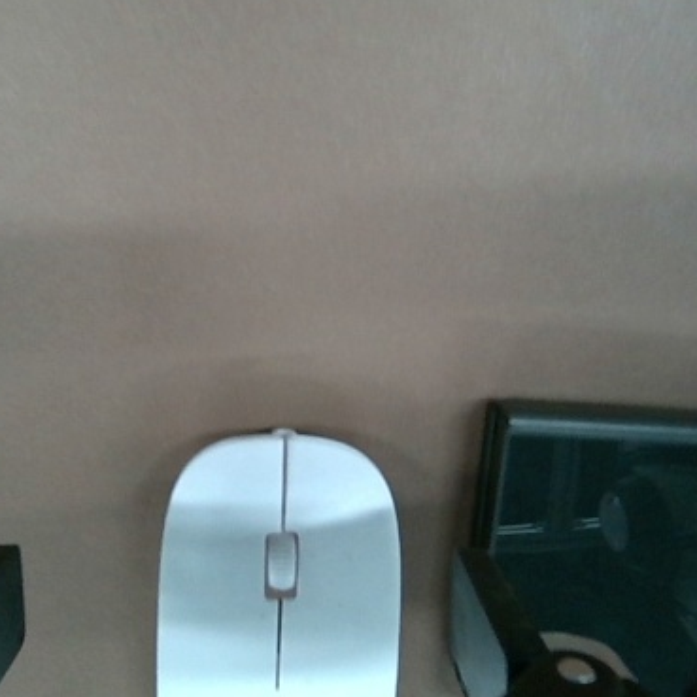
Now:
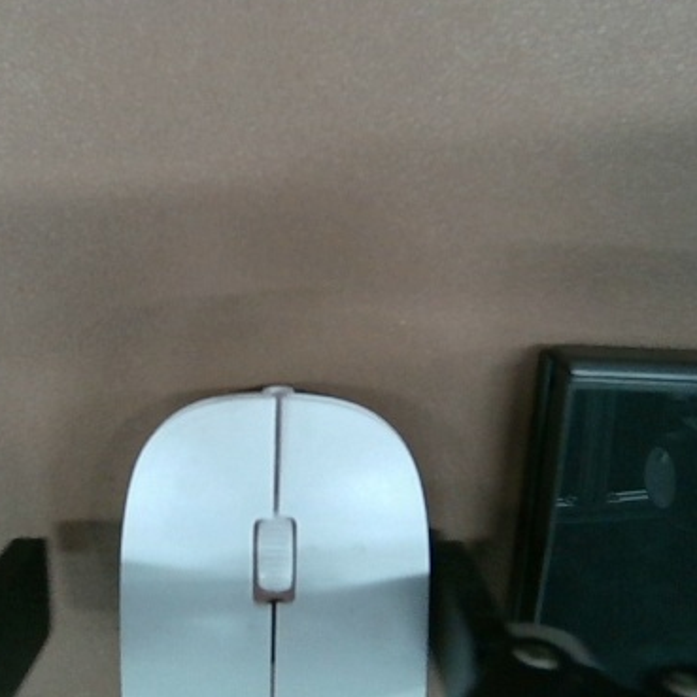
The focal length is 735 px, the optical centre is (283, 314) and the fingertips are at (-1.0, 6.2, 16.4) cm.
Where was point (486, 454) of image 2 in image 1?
[442, 487]
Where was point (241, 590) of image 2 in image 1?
[255, 588]
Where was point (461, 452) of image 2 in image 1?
[426, 484]
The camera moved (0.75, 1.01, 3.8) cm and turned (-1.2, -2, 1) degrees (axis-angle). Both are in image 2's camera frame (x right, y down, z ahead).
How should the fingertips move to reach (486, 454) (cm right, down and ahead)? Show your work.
In image 1: (442, 487)
Lens distortion: small, but the parallax is too slight for a reliable depth
Depth: about 14.4 cm
Right of the camera = (x - centre x) * depth / focal length = (486 - 283) * 14.4 / 735 = 4.0 cm
Down from the camera = (y - centre y) * depth / focal length = (454 - 314) * 14.4 / 735 = 2.7 cm
Offset = (right, down, depth) - fingertips = (4.0, 2.7, 14.4) - (-1.0, 6.2, 16.4) = (5.0, -3.5, -2.0) cm
Between the fingers? no
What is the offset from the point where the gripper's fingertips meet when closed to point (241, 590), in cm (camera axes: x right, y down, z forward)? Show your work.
In image 1: (255, 588)
Lens distortion: small
With the camera's turn undone = (255, 588) rotated by (1.2, 2, -1) degrees = (285, 571)
Parallax in x = 285 - 241 = 44 px
Pixels from centre = 285 - 283 = 2 px
Depth = (focal length * move right - pixels from centre * move ahead) / parallax = (735 * 0.75 - 2 * 3.8) / 44 = (551.25 - 7.6) / 44 = 543.65 / 44 = 12.4 cm
Right of the camera = (x - centre x) * depth / focal length = (241 - 283) * 12.4 / 735 = -0.7 cm
Down from the camera = (y - centre y) * depth / focal length = (590 - 314) * 12.4 / 735 = 4.7 cm
Offset = (right, down, depth) - fingertips = (-0.7, 4.7, 12.4) - (-1.0, 6.2, 16.4) = (0.3, -1.5, -4.0) cm
Between the fingers? no
